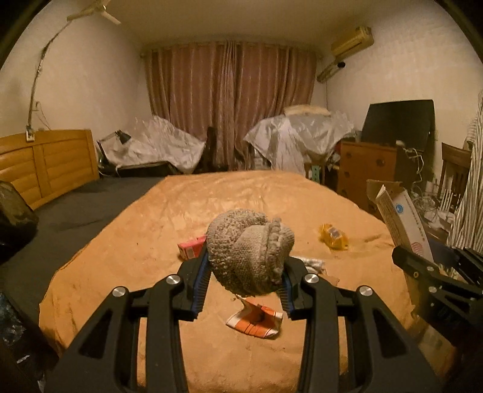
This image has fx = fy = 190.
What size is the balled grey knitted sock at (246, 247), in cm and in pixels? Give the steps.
Real span ≈ 4.6 cm
Edge pixels: (232, 293), (258, 212)
Apparent span = √((258 − 232)² + (293 − 212)²) = 85 px
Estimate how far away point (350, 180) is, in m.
1.533
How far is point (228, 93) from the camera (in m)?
2.239
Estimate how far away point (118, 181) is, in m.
1.255
